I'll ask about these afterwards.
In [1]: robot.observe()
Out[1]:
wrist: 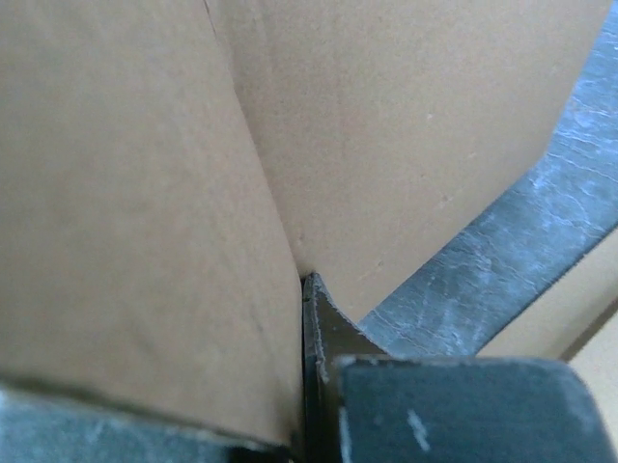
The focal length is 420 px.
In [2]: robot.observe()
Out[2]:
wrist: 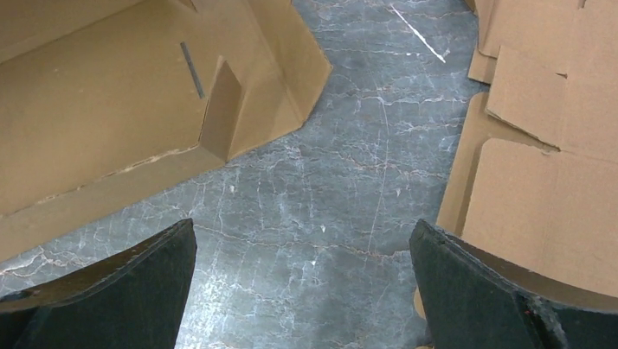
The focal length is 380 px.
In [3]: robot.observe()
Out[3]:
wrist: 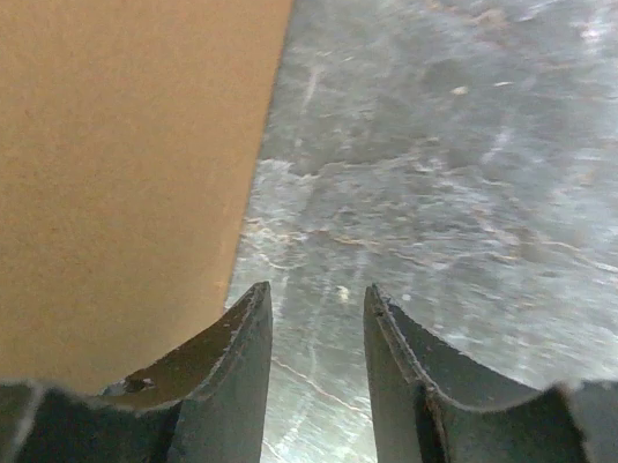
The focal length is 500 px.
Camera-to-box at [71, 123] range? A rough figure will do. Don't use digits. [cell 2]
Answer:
thirty centimetres
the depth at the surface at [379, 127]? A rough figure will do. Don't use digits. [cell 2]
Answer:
twenty-eight centimetres
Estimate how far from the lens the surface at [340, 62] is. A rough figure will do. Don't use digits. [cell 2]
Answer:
thirty centimetres
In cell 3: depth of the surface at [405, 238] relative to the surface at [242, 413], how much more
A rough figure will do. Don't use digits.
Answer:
six centimetres
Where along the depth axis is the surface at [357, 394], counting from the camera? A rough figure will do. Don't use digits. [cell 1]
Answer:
three centimetres
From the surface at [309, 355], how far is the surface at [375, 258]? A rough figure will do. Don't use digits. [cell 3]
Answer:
four centimetres
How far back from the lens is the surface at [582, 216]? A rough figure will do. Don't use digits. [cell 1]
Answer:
twenty-seven centimetres
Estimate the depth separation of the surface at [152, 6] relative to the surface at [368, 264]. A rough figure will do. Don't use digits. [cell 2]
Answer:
eight centimetres
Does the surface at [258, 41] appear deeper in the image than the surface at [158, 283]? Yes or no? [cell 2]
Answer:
yes
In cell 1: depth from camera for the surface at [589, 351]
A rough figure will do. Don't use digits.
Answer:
twenty-three centimetres
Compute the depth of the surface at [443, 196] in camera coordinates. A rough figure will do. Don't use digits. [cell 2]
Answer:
twenty-six centimetres
